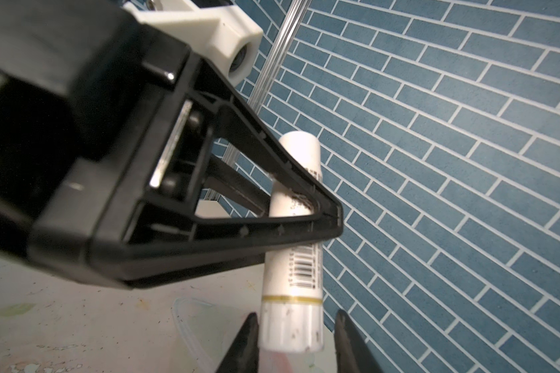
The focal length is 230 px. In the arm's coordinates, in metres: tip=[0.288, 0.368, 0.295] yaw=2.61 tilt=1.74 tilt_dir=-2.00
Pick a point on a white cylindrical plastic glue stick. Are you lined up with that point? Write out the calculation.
White cylindrical plastic glue stick: at (291, 322)
Where the gripper would land if lowered straight down: (291, 322)
Gap right in the picture ≈ -0.006 m
Gap up in the picture ≈ -0.013 m
Picture right, in the arm's axes = (cos(yaw), sin(yaw)) = (cos(2.61), sin(2.61)) = (-0.862, 0.507)
Picture up, in the arm's axes = (-sin(yaw), cos(yaw)) = (-0.507, -0.862)
Move = gap right · picture right + gap up · picture up = -0.006 · (-0.862, 0.507) + (-0.013) · (-0.507, -0.862) = (0.012, 0.008) m
Target = tip + move = (0.288, 0.368) + (0.012, 0.008) = (0.300, 0.376) m
Distance to move = √(0.012² + 0.008²) = 0.014 m
Lined up (within 0.02 m)? 0.014 < 0.02, so yes
